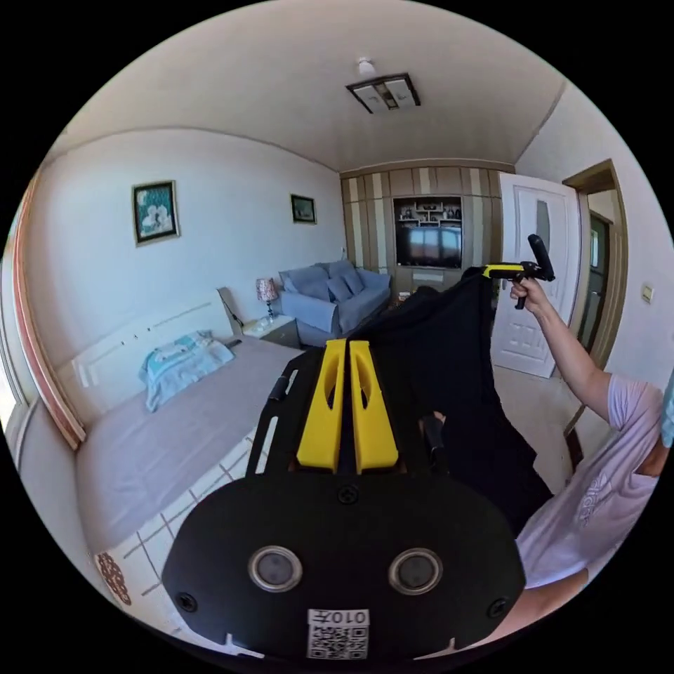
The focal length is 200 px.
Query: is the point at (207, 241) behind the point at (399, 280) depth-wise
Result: no
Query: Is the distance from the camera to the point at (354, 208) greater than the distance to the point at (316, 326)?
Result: yes
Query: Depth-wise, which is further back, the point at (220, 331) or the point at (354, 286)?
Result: The point at (354, 286) sits farther back.
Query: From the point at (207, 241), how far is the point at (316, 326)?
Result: Roughly 160cm in a straight line.
